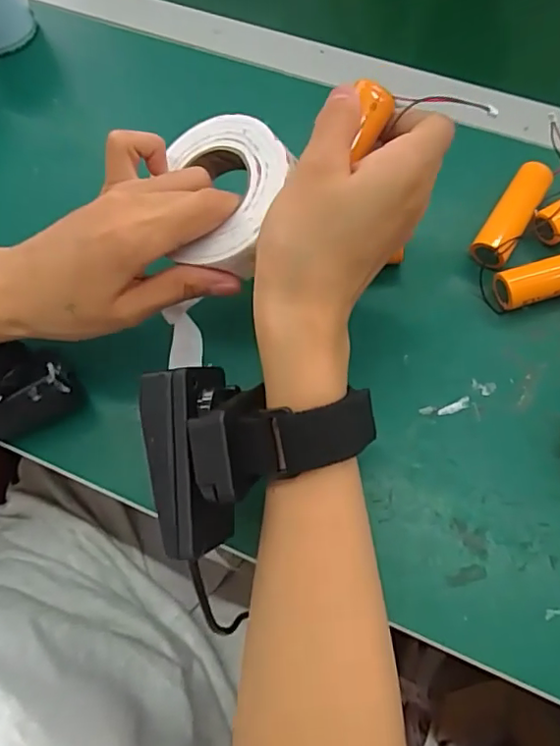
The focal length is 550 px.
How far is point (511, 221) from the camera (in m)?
0.321
